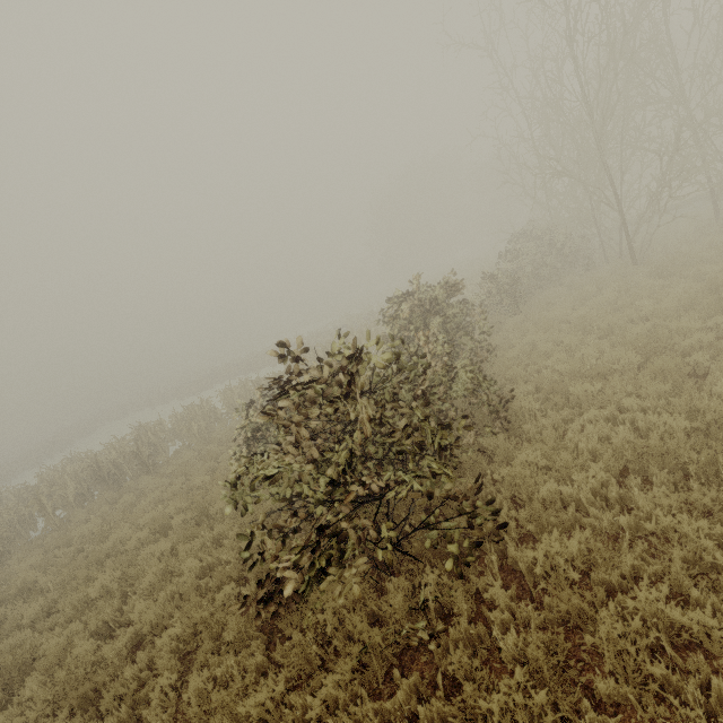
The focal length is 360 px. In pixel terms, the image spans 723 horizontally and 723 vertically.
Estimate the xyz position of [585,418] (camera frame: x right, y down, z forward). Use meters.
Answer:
(4.20, 1.07, 6.77)

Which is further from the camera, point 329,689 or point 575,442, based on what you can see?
point 575,442

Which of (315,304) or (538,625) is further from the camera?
(315,304)

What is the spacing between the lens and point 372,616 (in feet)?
16.2

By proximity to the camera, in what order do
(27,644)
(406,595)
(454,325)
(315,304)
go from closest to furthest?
(406,595), (27,644), (454,325), (315,304)

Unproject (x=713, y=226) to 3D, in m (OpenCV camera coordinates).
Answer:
(15.26, -5.85, 15.67)

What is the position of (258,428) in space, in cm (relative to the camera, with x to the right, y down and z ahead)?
(-274, 178, 959)

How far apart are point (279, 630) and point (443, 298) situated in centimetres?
871

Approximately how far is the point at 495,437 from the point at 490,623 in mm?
3698

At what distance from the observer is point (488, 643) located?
406 cm

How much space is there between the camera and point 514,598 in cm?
436

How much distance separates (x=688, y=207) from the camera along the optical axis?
2112 centimetres

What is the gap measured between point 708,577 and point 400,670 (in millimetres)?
3508

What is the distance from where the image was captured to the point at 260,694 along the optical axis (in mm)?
4008

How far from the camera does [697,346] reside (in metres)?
7.47

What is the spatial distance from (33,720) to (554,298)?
1849cm

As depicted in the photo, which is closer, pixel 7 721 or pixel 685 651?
pixel 685 651

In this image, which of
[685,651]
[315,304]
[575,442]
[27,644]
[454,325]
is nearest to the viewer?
[685,651]

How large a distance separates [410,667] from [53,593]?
31.0 ft

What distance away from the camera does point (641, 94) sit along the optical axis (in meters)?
14.5

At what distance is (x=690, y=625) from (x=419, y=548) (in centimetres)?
268

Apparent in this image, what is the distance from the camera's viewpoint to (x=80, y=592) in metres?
7.60
